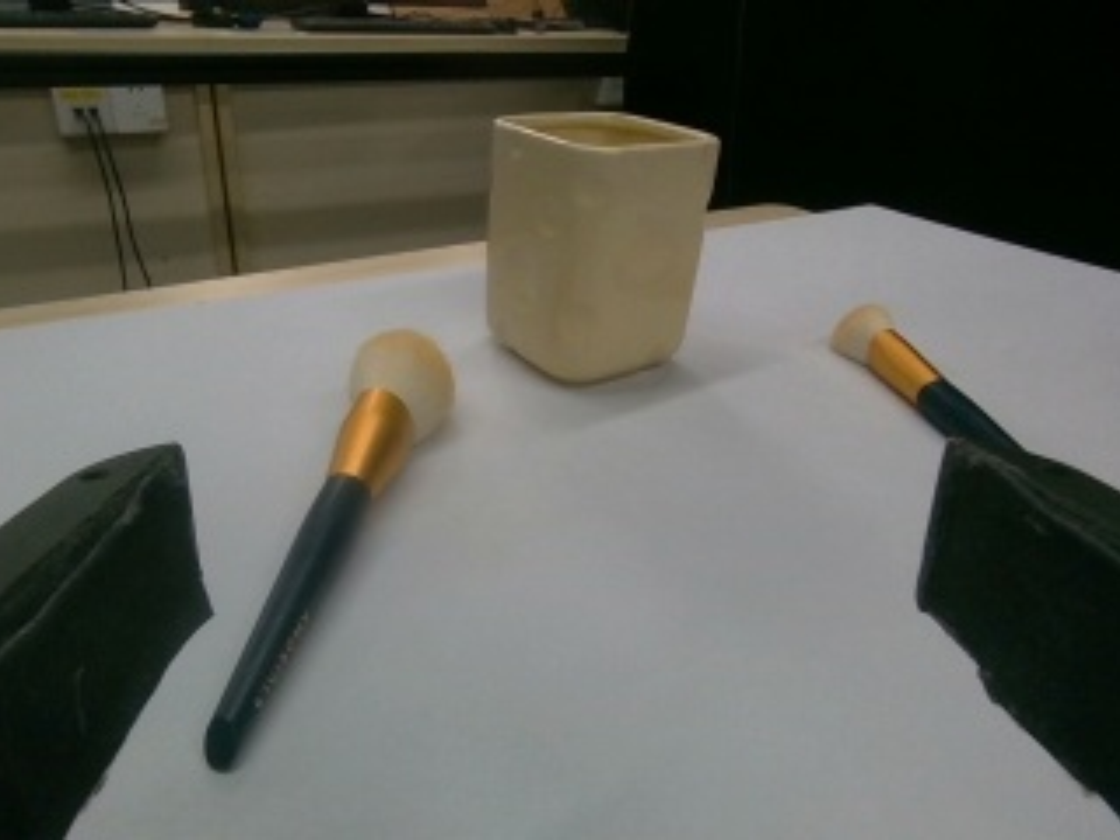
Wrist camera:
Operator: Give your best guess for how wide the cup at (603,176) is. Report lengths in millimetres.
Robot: 97
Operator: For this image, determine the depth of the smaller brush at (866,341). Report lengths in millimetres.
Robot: 382
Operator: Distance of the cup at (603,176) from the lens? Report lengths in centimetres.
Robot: 30.2
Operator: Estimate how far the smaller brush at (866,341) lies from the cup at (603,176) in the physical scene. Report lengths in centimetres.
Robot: 17.6
